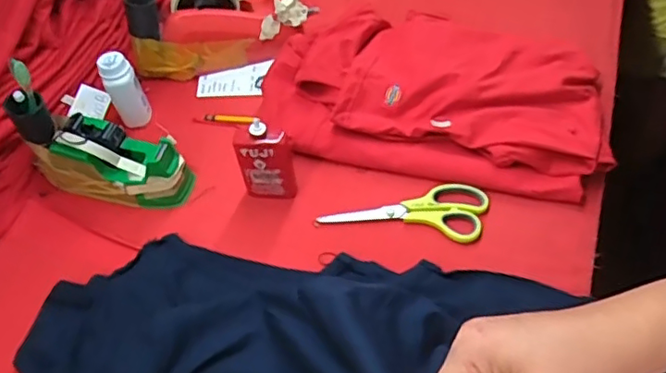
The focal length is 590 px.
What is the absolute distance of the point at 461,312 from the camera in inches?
21.98

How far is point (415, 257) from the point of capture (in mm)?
627

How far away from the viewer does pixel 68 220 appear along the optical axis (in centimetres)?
68.5

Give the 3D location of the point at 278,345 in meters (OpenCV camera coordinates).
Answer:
(-0.049, 0.144, 0.529)

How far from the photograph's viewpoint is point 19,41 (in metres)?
0.72

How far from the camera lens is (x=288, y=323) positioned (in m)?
0.54

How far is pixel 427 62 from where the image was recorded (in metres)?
0.74

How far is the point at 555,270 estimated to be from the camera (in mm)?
608

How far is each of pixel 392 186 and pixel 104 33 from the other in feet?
1.52

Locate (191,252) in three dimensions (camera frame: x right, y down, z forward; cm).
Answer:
(-15.4, 7.2, 64.1)

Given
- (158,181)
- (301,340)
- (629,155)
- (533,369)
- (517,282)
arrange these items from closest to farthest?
(533,369)
(301,340)
(517,282)
(158,181)
(629,155)

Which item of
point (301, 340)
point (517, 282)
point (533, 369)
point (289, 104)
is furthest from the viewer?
point (289, 104)

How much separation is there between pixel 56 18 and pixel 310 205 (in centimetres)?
41.3

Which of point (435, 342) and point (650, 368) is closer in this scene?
point (650, 368)

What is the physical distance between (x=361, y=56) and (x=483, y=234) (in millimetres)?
270

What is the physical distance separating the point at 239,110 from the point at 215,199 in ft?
0.43

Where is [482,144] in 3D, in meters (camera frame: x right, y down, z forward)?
(0.172, -0.048, 0.674)

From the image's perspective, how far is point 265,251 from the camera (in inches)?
25.59

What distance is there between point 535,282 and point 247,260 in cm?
30.1

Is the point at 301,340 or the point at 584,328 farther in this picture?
the point at 301,340

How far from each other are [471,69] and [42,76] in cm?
54.3

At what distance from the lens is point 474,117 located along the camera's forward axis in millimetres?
694

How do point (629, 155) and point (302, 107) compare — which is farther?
point (629, 155)
